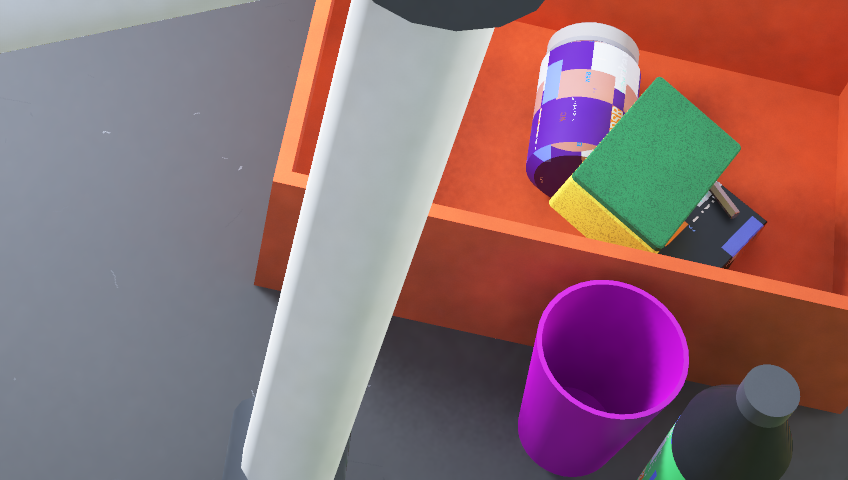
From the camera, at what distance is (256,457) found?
876mm

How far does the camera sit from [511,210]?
117.5 cm

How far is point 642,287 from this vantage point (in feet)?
3.448

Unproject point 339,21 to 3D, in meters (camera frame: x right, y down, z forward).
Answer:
(-0.058, -0.149, 1.230)

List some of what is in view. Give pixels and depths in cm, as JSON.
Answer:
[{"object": "bottle", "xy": [732, 432], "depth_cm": 93.9}, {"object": "sponge", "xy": [646, 172], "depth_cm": 108.2}]

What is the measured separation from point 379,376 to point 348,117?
0.488 metres

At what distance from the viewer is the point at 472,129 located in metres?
1.203

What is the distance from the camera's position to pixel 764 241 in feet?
3.926

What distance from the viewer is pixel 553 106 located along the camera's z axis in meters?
1.154

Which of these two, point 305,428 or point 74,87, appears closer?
point 305,428

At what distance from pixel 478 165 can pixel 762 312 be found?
0.755 feet

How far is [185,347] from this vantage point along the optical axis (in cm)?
108.7

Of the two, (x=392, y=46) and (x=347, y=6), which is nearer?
(x=392, y=46)

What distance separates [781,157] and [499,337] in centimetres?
25.5

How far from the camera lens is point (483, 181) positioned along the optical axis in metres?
1.183

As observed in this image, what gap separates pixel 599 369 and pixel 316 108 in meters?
0.262

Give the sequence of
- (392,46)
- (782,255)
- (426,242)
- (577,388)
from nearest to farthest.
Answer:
(392,46) < (426,242) < (577,388) < (782,255)

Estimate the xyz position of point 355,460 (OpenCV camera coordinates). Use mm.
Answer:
(-41, 131, 1068)
